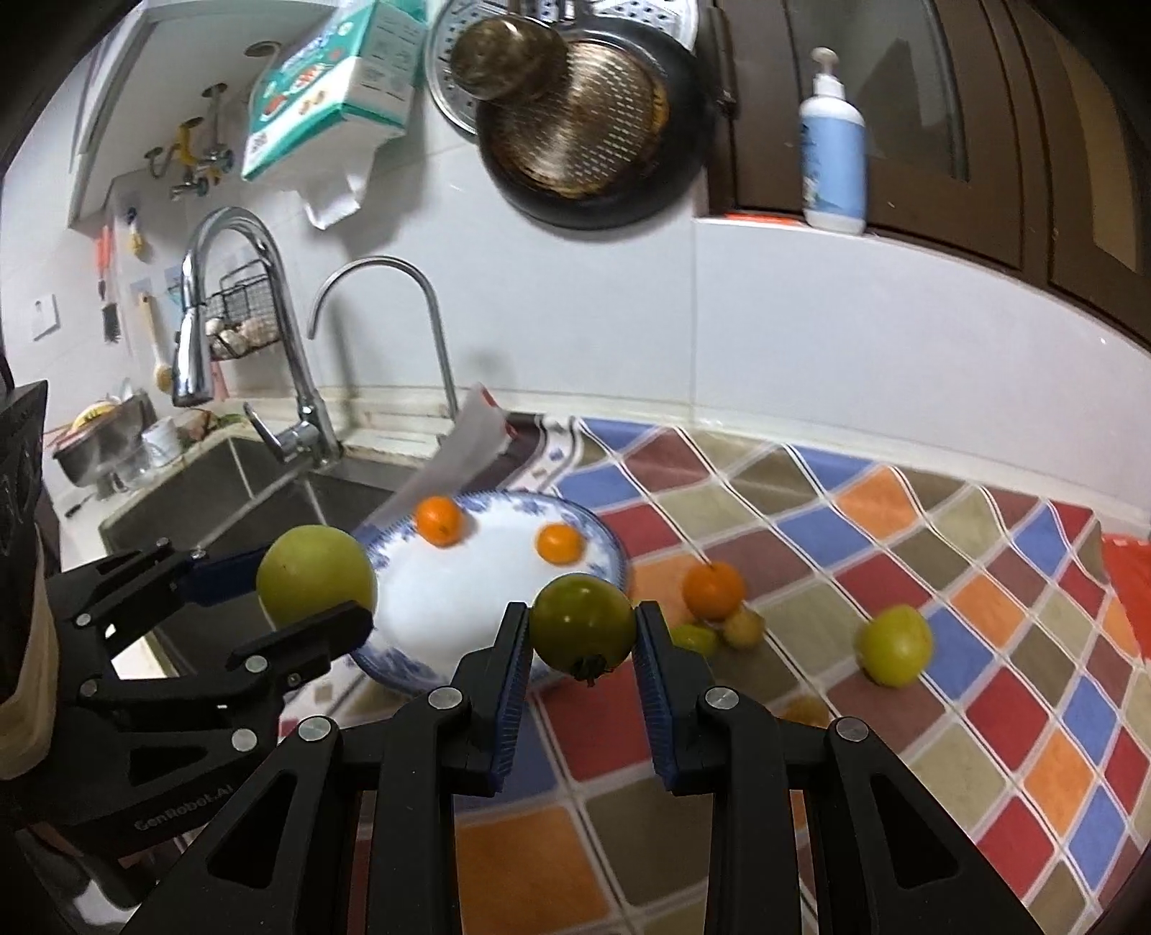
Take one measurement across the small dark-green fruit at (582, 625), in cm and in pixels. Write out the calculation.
Actual span ≈ 2.6 cm
Opposite edges: (559, 672), (605, 581)
Span in pixels = √((605 - 559)² + (672 - 581)²) = 102 px
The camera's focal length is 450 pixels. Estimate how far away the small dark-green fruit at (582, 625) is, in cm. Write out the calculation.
Depth = focal length × actual span / span in pixels = 450 × 2.6 / 102 = 11.5 cm
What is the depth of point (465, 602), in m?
0.314
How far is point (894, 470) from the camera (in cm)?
34.6
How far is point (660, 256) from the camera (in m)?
0.365
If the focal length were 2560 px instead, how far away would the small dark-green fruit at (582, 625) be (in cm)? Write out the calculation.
Depth = focal length × actual span / span in pixels = 2560 × 2.6 / 102 = 65.3 cm
